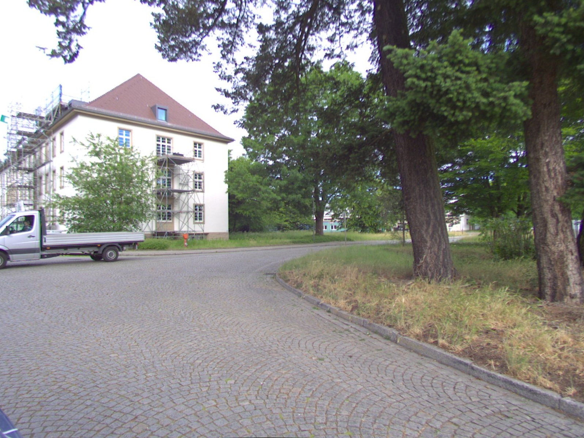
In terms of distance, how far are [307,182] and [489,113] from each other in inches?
1156

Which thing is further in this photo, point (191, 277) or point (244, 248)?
point (244, 248)

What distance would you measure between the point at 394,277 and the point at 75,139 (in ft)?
112

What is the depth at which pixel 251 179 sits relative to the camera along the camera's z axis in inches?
1240

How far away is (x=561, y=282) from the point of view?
5.30 metres

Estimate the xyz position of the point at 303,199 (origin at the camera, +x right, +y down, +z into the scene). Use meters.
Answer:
(1.12, -1.88, 36.63)

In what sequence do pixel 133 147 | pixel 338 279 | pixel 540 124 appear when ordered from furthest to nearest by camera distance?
1. pixel 133 147
2. pixel 338 279
3. pixel 540 124

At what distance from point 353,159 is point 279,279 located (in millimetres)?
4421

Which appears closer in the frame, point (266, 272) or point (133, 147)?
point (266, 272)

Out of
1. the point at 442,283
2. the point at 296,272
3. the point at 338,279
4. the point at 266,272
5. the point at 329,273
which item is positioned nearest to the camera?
the point at 442,283

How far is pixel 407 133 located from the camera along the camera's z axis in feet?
22.8

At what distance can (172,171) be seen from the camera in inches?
1508

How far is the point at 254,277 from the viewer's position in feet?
40.1

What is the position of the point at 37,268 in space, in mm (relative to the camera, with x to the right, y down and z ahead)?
(-10682, 2007, 14661)

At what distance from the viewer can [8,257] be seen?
536 inches

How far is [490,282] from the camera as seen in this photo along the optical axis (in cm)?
671

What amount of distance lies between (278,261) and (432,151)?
1220 centimetres

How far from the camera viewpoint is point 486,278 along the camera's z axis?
22.9 ft

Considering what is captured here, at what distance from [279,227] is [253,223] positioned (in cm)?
1829

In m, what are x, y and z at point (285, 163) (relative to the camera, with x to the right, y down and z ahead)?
(-0.66, -5.47, 37.13)

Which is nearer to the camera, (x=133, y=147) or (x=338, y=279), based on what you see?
(x=338, y=279)

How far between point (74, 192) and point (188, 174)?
38.3 feet

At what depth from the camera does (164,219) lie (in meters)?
37.7
